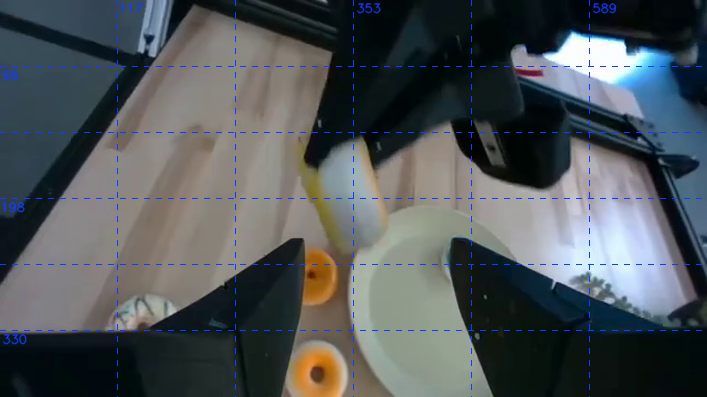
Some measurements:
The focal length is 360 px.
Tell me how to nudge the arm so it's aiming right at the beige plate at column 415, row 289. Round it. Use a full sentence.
Lining up the fingers on the beige plate at column 415, row 289 means moving them 5 cm to the right and 15 cm down.
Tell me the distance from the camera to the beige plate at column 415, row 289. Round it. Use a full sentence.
Measured from the camera, the beige plate at column 415, row 289 is 35 cm away.
